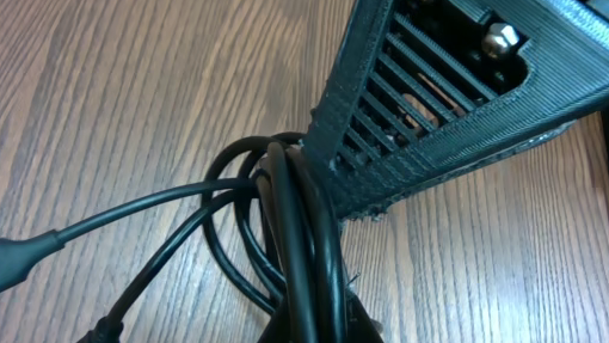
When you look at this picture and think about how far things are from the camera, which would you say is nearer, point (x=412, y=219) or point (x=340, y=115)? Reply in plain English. Comparing point (x=412, y=219) with point (x=340, y=115), the nearer to the camera is point (x=340, y=115).
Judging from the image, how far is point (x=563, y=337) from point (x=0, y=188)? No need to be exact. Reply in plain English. The estimated distance from point (x=0, y=188) to point (x=563, y=337) is 41cm.
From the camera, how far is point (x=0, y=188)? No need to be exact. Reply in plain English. In camera coordinates, point (x=0, y=188) has a depth of 27cm.
